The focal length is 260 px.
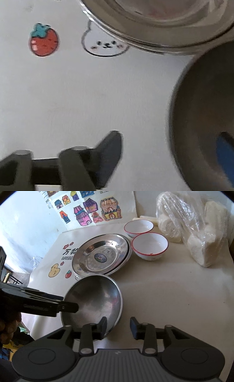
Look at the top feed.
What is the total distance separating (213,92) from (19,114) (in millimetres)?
149

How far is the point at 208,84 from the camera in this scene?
16.2 centimetres

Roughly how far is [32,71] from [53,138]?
57 mm

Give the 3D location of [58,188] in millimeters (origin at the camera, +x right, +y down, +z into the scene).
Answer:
(-47, 71, 190)

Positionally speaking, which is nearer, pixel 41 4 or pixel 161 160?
pixel 161 160

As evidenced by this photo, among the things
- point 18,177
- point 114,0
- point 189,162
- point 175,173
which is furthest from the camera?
point 114,0

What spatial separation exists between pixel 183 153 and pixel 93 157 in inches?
2.72

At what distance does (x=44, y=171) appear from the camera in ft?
0.307

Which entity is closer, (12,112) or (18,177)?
(18,177)

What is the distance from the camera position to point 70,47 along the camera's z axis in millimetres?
218

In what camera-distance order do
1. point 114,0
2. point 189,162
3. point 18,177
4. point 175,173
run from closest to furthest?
point 18,177 → point 189,162 → point 175,173 → point 114,0

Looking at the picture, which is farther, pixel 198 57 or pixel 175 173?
pixel 175 173

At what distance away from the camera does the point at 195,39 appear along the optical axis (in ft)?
0.625

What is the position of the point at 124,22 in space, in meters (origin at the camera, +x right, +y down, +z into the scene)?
(0.005, -0.055, 0.195)

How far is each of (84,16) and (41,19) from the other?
4.0 centimetres

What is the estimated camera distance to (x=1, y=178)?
8.9 centimetres

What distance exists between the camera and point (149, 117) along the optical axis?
0.206 metres

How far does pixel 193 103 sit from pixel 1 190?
0.123 meters

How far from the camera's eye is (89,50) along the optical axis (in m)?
0.218

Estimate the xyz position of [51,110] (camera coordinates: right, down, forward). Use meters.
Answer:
(-0.052, 0.012, 0.206)

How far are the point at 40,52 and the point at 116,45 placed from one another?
66 mm

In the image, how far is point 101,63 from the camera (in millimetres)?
216

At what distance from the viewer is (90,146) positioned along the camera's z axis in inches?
7.85
